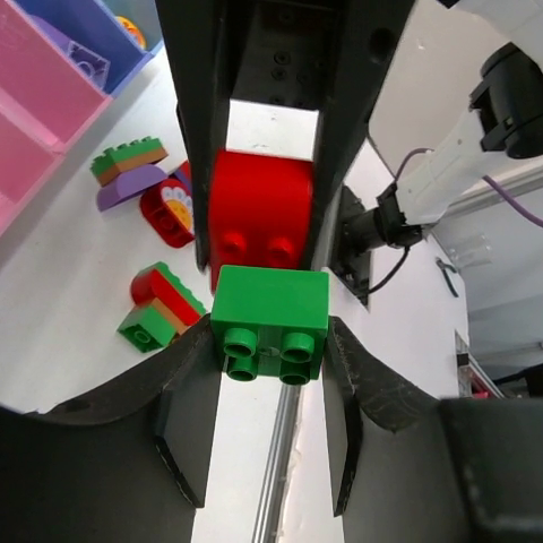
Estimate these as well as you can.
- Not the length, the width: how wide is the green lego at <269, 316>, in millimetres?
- ~31 millimetres
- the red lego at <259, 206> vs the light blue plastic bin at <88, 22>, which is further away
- The light blue plastic bin
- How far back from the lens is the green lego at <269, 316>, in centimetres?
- ~12.0 centimetres
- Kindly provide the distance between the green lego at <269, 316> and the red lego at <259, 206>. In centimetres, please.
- ~3.9 centimetres
